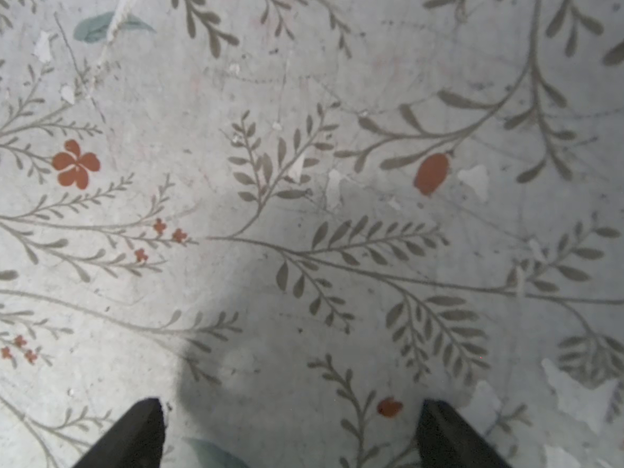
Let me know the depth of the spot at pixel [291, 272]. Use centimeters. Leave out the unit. 10.1
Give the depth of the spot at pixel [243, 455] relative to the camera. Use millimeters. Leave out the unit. 107
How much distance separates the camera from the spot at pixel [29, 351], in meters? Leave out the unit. 0.110
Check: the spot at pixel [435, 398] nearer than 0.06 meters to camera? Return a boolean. False
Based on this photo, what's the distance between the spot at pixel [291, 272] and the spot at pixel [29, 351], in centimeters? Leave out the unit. 8.7
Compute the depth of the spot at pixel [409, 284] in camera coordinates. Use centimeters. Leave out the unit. 9.9
